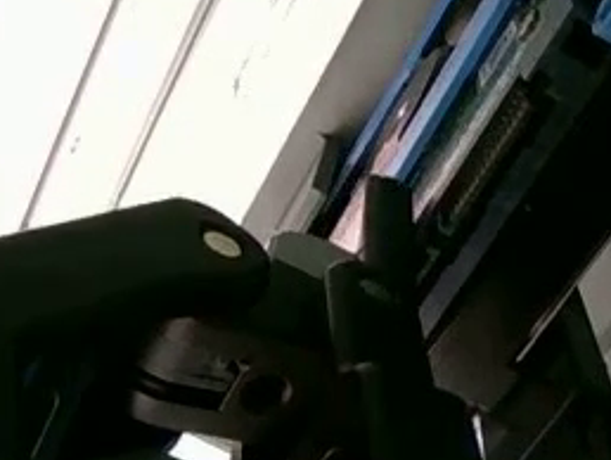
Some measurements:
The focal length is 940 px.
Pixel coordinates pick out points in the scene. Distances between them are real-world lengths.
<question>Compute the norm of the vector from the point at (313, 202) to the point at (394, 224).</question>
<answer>153 mm.</answer>
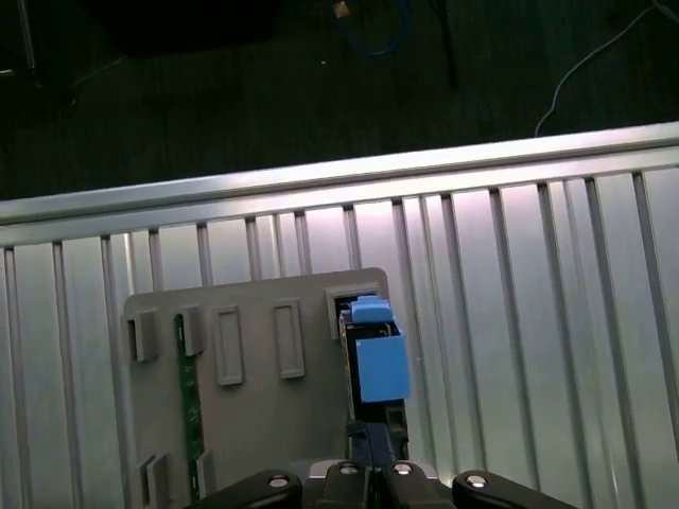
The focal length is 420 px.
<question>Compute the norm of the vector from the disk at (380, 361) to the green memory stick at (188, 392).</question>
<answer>189 mm.</answer>
